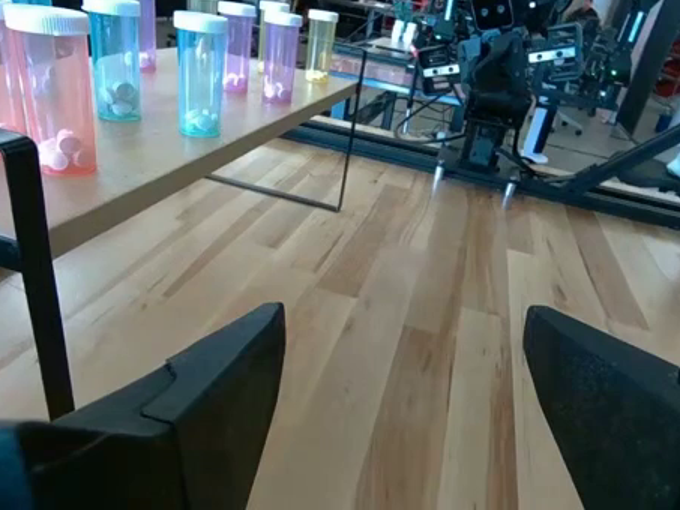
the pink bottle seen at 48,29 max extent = 6.1 centimeters.
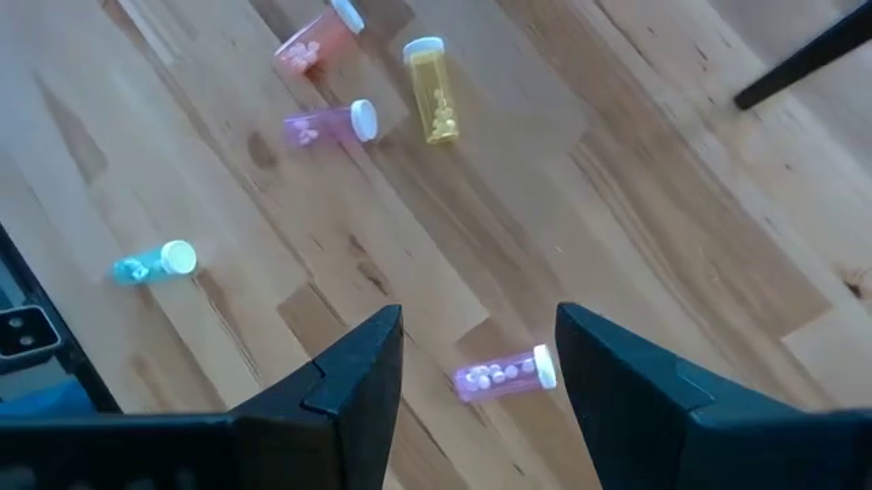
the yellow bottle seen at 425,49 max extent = 6.8 centimeters.
